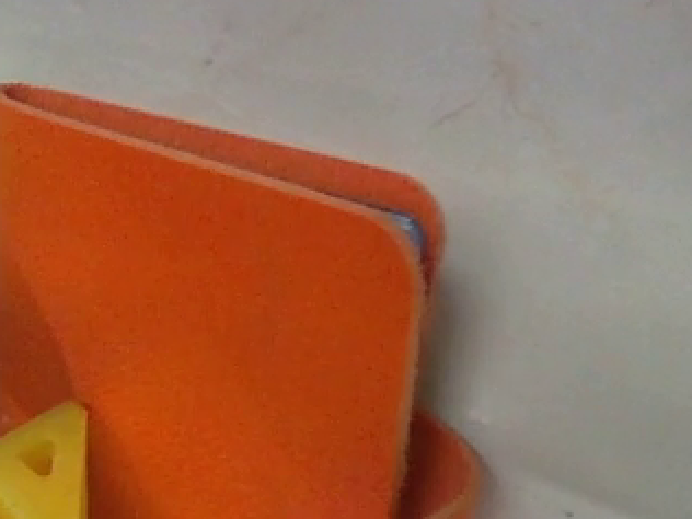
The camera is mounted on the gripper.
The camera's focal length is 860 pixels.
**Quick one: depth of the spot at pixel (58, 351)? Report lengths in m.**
0.127 m

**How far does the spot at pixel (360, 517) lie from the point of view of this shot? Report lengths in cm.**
10.9 cm

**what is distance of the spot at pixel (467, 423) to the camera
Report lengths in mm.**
112 mm

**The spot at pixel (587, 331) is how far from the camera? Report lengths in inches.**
4.0 in

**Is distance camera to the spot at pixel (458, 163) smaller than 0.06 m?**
no

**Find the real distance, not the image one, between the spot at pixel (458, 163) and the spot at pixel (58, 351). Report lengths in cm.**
6.5 cm

